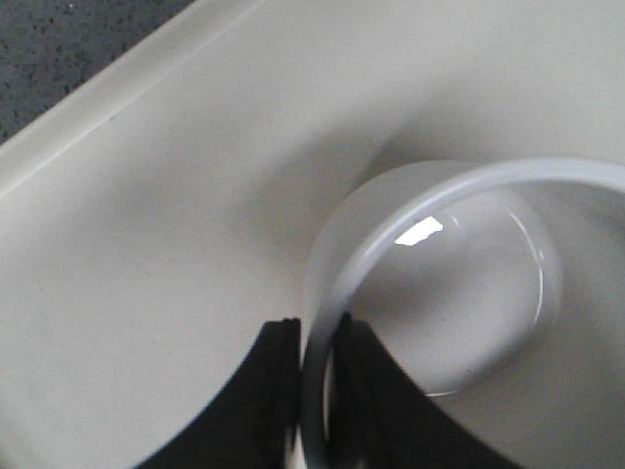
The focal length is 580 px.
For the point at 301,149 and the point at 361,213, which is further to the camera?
the point at 301,149

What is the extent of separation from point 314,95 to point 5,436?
0.510ft

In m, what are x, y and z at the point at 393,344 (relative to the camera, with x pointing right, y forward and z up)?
(0.027, 0.197, -0.037)

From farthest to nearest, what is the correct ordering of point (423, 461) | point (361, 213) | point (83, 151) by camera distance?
point (83, 151) → point (361, 213) → point (423, 461)

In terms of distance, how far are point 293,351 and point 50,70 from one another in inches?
5.96

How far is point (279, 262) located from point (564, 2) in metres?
0.134

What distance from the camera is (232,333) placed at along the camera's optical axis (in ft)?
0.662

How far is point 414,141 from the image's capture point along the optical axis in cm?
20.2

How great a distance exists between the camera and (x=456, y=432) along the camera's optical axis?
76 mm

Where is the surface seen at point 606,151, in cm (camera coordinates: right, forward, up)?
(10.2, 20.4, 2.9)

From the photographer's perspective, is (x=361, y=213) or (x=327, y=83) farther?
(x=327, y=83)

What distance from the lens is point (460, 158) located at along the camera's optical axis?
20.3 centimetres

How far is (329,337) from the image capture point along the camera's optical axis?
10.6 centimetres

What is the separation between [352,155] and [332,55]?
3.5cm

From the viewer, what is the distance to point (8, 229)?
0.199 metres

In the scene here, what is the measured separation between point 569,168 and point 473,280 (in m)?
0.092

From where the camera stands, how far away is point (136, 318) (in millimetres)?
201

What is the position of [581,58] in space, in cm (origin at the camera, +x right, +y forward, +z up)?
(9.3, 20.3, 6.1)

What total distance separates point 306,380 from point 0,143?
0.152 m

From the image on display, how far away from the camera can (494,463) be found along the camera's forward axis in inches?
2.72

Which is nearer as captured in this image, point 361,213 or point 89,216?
point 361,213

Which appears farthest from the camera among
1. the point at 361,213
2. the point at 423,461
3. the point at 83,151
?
the point at 83,151

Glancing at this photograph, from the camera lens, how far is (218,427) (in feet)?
0.253
